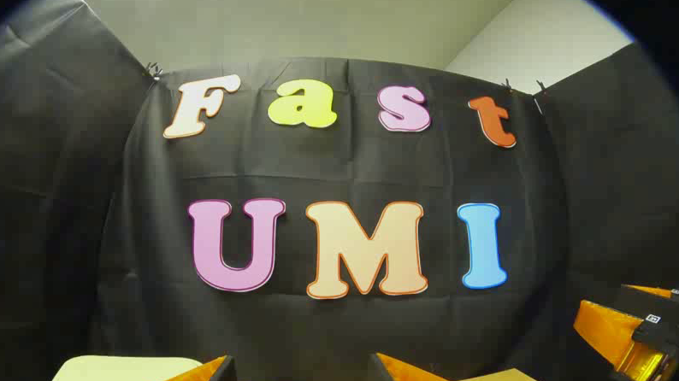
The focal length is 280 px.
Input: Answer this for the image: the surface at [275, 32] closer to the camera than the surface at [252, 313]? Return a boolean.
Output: False
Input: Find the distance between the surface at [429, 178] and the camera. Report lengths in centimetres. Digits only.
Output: 78.8
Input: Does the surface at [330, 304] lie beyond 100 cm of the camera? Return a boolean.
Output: False
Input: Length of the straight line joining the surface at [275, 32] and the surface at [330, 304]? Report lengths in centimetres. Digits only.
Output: 153.3
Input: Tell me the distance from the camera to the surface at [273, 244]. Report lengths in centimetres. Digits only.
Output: 68.1
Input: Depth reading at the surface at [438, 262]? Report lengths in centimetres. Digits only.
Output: 69.0
